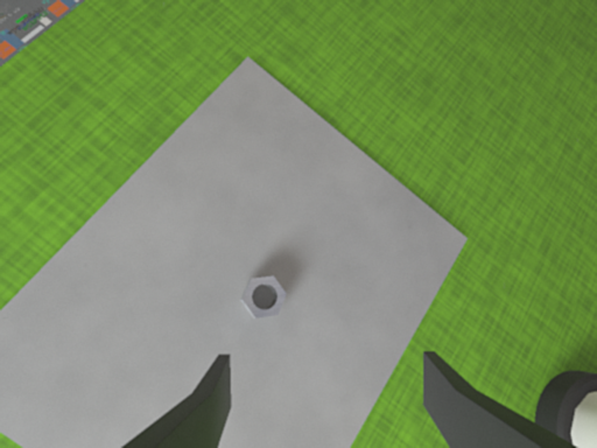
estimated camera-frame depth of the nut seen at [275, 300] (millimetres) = 257
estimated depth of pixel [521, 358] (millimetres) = 311
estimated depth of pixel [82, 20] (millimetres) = 273
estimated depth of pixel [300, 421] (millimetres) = 256
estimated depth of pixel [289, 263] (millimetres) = 275
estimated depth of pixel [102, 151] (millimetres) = 260
